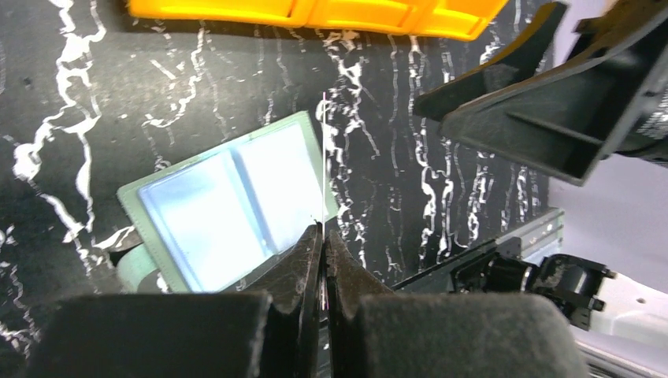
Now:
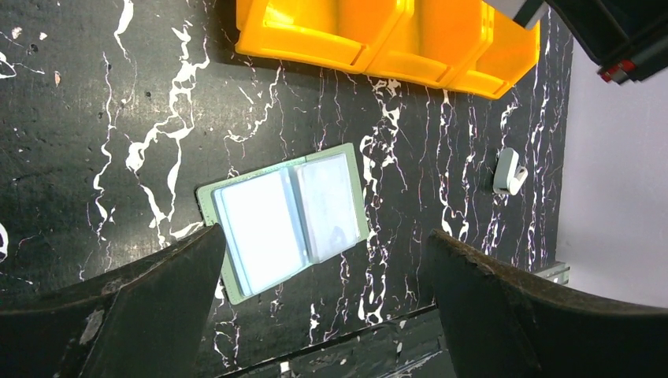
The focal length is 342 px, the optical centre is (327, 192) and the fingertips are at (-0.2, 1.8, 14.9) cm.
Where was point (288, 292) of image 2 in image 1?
[253, 286]
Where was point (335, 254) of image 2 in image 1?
[301, 238]
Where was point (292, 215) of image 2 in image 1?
[243, 202]
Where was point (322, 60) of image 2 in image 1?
[250, 14]
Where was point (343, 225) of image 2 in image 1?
[307, 205]
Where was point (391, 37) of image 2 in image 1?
out of view
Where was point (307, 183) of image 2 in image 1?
[256, 164]
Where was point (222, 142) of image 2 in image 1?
[141, 130]
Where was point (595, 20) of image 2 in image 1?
out of view
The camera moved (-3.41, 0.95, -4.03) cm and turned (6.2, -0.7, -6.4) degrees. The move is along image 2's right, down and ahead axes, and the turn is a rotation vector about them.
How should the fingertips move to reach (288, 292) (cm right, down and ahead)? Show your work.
In image 1: (253, 286)
Lens distortion: small
Corrected for the turn = (253, 286) rotated by (-6.2, 0.7, 6.4) degrees = (242, 318)
Parallax in x = 242 - 288 = -46 px
Pixels from centre = 242 - 327 = -85 px
Depth = (focal length * move right - pixels from centre * move ahead) / parallax = (342 * (-3.41) - (-85) * (-4.03)) / (-46) = (-1166.22 - 342.55) / (-46) = -1508.77 / (-46) = 32.8 cm
Right of the camera = (x - centre x) * depth / focal length = (288 - 327) * 32.8 / 342 = -3.7 cm
Down from the camera = (y - centre y) * depth / focal length = (292 - 192) * 32.8 / 342 = 9.6 cm
From the fingertips = (right, down, depth) - fingertips = (-3.7, 9.6, 32.8) - (-0.2, 1.8, 14.9) = (-3.5, 7.8, 17.9) cm
If I closed now, would that point be between the fingertips? no
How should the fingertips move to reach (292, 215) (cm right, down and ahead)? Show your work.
In image 1: (243, 202)
Lens distortion: small
Corrected for the turn = (243, 202) rotated by (-6.2, 0.7, 6.4) degrees = (244, 230)
Parallax in x = 244 - 292 = -48 px
Pixels from centre = 244 - 327 = -83 px
Depth = (focal length * move right - pixels from centre * move ahead) / parallax = (342 * (-3.41) - (-83) * (-4.03)) / (-48) = (-1166.22 - 334.49) / (-48) = -1500.71 / (-48) = 31.3 cm
Right of the camera = (x - centre x) * depth / focal length = (292 - 327) * 31.3 / 342 = -3.2 cm
Down from the camera = (y - centre y) * depth / focal length = (215 - 192) * 31.3 / 342 = 2.1 cm
From the fingertips = (right, down, depth) - fingertips = (-3.2, 2.1, 31.3) - (-0.2, 1.8, 14.9) = (-3.0, 0.3, 16.4) cm
If I closed now, would that point be between the fingertips? no
